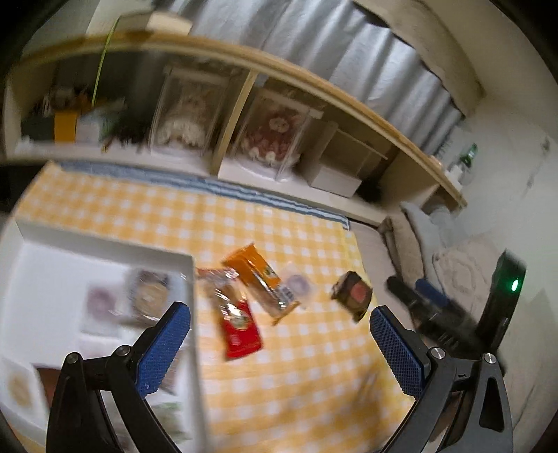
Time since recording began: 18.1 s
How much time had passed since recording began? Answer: 18.1 seconds had passed since recording began.
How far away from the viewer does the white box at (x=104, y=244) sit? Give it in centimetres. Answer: 22.0 cm
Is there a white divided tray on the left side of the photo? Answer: Yes, a white tray with compartments is on the left.
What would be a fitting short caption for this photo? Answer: Snack packets on a checked tablecloth
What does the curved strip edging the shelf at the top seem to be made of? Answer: It seems to be made of wood.
